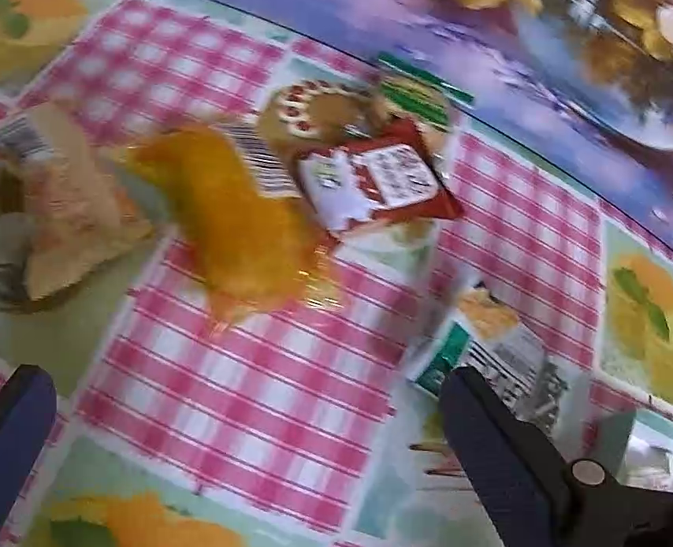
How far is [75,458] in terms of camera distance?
6.64 inches

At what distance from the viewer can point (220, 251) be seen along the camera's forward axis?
186 mm

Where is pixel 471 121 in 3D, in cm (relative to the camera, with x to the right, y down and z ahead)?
(9.6, -10.1, 31.3)

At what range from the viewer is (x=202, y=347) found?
0.670 feet

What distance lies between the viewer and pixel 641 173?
30.0 centimetres

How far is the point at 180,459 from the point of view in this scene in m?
0.18

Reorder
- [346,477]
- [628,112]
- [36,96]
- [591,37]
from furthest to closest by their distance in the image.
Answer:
[628,112] → [591,37] → [36,96] → [346,477]

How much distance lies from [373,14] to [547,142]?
14.7 centimetres

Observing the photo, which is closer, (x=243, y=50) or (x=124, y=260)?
(x=124, y=260)

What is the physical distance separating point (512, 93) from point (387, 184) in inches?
5.20

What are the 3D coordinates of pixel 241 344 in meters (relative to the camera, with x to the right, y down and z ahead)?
(-0.041, 0.032, 0.210)

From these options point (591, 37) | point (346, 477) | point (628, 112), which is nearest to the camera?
point (346, 477)

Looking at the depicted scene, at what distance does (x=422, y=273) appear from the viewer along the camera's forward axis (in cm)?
25.1

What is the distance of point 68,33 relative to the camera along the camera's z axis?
0.25m

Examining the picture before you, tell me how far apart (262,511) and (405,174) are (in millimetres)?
172

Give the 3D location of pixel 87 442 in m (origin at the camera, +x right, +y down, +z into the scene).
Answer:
(-0.100, 0.073, 0.173)

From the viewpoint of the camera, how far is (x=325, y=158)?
23.0 centimetres

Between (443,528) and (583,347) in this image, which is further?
(583,347)

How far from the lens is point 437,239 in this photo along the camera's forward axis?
263 millimetres

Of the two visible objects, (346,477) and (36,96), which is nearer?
(346,477)

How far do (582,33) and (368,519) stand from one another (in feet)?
0.97

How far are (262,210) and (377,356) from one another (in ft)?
0.29

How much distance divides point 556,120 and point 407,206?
0.15m
